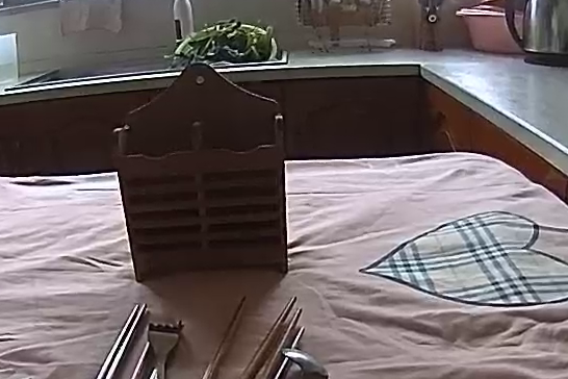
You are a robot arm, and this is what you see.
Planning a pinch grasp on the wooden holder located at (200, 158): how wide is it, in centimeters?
14
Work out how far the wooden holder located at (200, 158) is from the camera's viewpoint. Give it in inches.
21
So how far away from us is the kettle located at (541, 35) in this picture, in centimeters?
149
